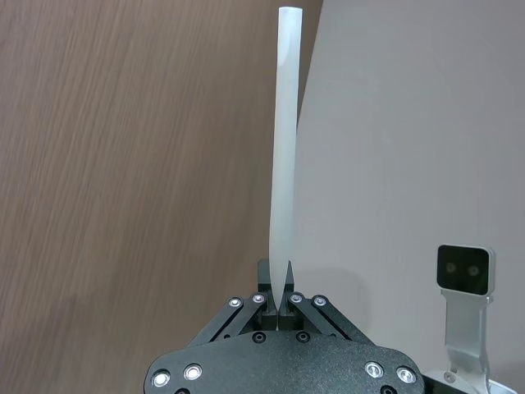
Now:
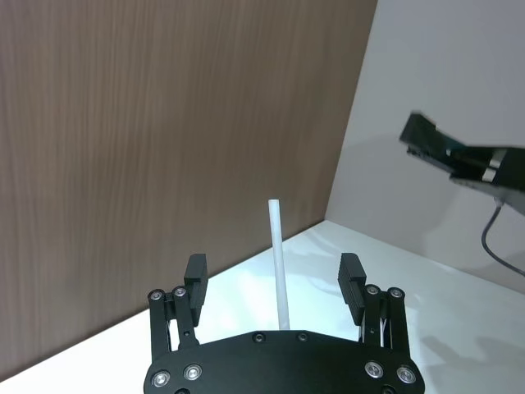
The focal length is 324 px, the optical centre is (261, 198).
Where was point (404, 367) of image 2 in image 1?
on the gripper
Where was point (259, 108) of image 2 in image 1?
[187, 264]
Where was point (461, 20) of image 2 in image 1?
[355, 181]
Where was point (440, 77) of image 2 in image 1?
[344, 223]
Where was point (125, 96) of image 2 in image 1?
[50, 282]
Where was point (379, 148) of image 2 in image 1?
[299, 283]
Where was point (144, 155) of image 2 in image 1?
[62, 337]
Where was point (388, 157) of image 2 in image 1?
[308, 291]
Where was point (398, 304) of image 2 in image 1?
on the gripper
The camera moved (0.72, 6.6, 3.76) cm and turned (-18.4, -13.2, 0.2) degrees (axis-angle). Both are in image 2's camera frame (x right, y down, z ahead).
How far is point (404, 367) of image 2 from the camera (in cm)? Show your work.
Match in image 1: it moves with the camera, so can't triangulate
Depth by eye: about 12.2 cm
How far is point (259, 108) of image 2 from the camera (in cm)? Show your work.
Match in image 1: (187, 264)
Lens distortion: small
Without the rotation = (187, 264) rotated by (18.4, 13.2, -0.2) degrees = (264, 158)
Shift in y = 158 - 108 = 50 px
Pixels from centre = 158 - 198 = -40 px
Depth = (focal length * move down - pixels from centre * move ahead) / shift = (324 * 6.6 - (-40) * 3.76) / 50 = (2138.4 - (-150.4)) / 50 = 2288.8 / 50 = 45.8 cm
